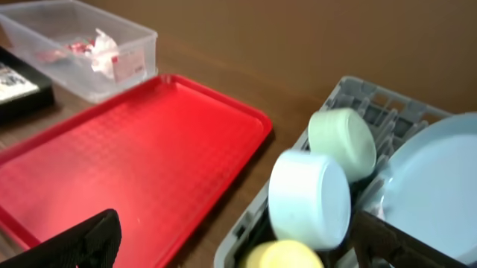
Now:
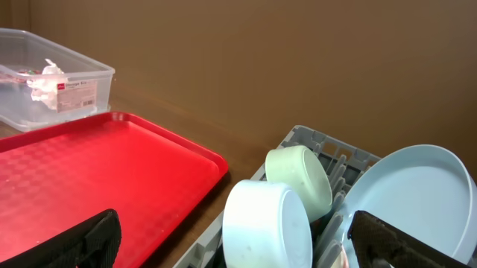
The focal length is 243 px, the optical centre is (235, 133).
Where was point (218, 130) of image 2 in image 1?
[261, 83]
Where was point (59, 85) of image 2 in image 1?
[113, 59]
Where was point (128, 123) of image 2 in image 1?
[176, 84]
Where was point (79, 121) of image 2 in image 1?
[134, 89]
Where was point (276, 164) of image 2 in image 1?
[319, 129]
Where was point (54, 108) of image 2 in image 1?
[112, 77]
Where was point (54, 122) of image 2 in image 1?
[114, 92]
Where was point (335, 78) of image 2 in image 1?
[392, 19]
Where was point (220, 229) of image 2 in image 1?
[266, 198]
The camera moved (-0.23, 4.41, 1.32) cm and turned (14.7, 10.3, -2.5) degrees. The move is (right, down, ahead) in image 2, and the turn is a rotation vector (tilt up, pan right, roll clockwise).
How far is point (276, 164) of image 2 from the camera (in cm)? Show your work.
Same point in image 1: (319, 129)
Lens distortion: small
Corrected for the turn = (319, 129) rotated by (-14.7, -10.3, 2.5) degrees = (273, 194)
Parallax in y = 194 - 164 = 30 px
Pixels from centre = 194 - 133 = 61 px
Depth = (focal length * move down - pixels from centre * move ahead) / parallax = (243 * 4.41 - 61 * 1.32) / 30 = (1071.63 - 80.52) / 30 = 991.11 / 30 = 33.0 cm
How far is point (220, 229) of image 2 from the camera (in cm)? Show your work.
Same point in image 1: (266, 198)
Lens distortion: small
Corrected for the turn = (266, 198) rotated by (-14.7, -10.3, 2.5) degrees = (218, 271)
Parallax in y = 271 - 229 = 42 px
Pixels from centre = 271 - 133 = 138 px
Depth = (focal length * move down - pixels from centre * move ahead) / parallax = (243 * 4.41 - 138 * 1.32) / 42 = (1071.63 - 182.16) / 42 = 889.47 / 42 = 21.2 cm
